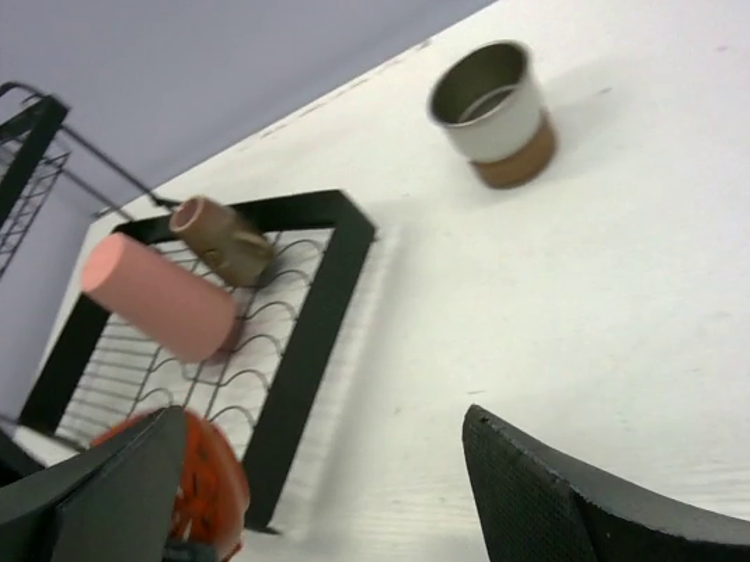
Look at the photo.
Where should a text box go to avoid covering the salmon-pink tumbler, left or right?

Right.

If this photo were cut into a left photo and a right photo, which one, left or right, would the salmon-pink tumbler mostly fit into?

Left.

